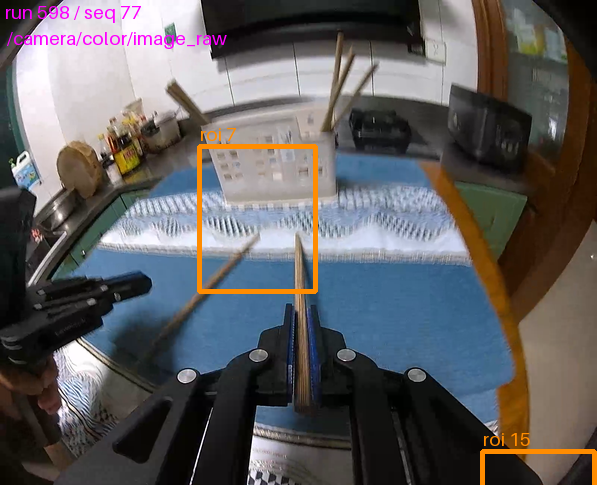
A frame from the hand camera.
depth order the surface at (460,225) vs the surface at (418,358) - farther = The surface at (460,225)
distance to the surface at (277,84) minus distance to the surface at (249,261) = 55 cm
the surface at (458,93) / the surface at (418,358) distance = 79 cm
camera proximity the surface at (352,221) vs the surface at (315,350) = The surface at (315,350)
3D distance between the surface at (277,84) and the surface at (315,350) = 110 cm
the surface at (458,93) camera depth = 46 cm
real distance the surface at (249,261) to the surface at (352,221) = 15 cm
